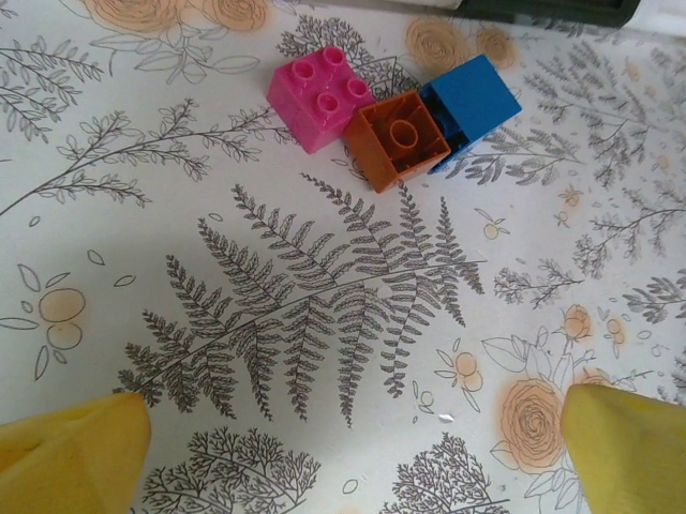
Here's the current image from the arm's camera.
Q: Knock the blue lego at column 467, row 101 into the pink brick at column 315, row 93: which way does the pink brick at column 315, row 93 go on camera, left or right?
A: Left
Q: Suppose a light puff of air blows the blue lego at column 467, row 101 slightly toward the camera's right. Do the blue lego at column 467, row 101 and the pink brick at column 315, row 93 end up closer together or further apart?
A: Further apart
